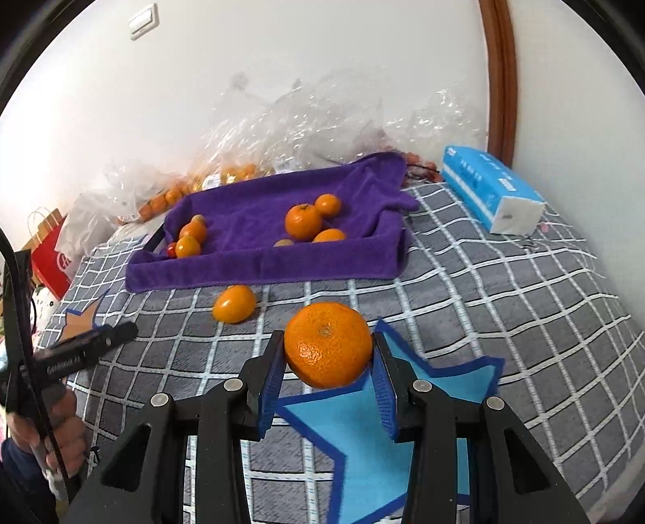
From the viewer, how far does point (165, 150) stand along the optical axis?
0.493 metres

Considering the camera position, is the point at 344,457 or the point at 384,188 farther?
the point at 384,188

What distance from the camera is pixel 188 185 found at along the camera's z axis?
49.4cm

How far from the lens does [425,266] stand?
0.221 meters

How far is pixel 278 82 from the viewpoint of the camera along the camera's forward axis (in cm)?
41.9

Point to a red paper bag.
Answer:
[51,258]

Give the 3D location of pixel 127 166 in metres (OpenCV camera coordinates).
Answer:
(-0.385, -0.194, 0.358)

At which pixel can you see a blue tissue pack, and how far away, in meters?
(492,188), 0.229 meters

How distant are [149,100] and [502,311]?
29.79 inches

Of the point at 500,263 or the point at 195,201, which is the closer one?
the point at 500,263

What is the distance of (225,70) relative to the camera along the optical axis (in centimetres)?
39.0

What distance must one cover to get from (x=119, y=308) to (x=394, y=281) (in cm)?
34.1

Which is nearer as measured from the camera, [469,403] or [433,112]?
[469,403]

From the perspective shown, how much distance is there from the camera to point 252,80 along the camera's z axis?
0.411 meters

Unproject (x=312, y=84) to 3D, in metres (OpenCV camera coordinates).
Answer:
(-0.022, -0.363, 0.420)

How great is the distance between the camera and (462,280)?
0.666 feet

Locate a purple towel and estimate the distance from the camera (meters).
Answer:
(258, 266), 0.239 meters

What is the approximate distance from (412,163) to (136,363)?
1.568ft

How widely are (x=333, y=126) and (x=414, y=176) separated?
0.153 meters

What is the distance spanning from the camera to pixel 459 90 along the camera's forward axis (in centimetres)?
34.5
